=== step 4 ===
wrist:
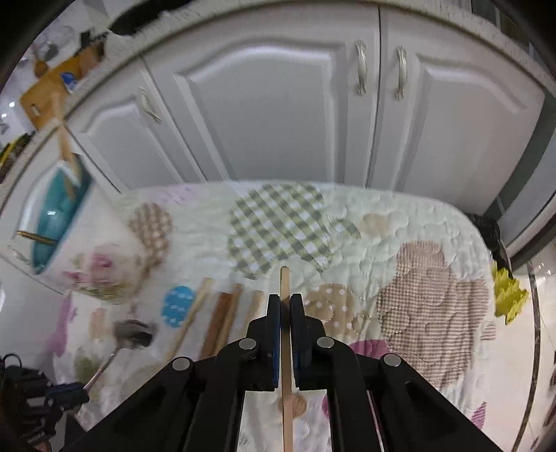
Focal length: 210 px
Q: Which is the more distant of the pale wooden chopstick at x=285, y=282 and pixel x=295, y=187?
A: Pixel x=295, y=187
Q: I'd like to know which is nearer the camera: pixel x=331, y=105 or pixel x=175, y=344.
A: Pixel x=175, y=344
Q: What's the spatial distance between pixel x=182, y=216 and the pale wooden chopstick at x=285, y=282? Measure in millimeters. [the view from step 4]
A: ~173 mm
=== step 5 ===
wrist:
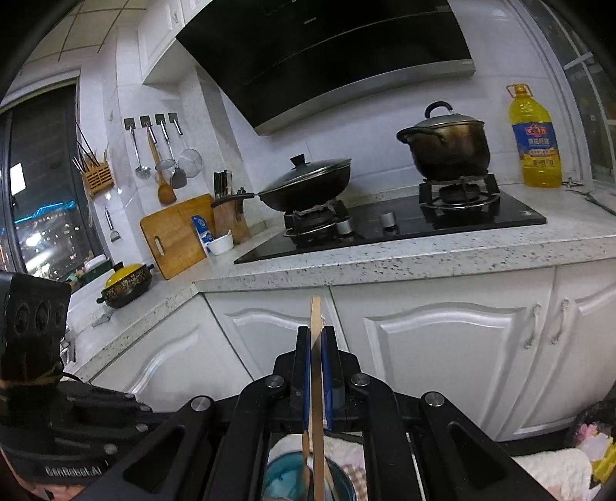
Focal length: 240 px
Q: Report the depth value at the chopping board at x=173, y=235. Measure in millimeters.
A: ~884 mm
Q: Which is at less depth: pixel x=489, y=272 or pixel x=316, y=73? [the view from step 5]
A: Pixel x=489, y=272
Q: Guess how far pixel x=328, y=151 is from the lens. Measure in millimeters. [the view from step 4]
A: ~441 mm
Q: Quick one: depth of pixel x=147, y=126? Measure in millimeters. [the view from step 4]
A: ~407 mm
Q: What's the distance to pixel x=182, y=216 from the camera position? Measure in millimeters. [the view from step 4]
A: ~240 mm
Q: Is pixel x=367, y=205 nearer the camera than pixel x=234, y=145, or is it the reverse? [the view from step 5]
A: Pixel x=367, y=205
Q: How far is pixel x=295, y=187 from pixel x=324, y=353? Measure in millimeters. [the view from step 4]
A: ~186 mm
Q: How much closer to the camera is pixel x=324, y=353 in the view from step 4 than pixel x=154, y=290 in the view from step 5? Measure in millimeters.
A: 702 mm
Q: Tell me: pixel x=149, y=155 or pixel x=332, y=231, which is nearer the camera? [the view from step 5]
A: Pixel x=332, y=231
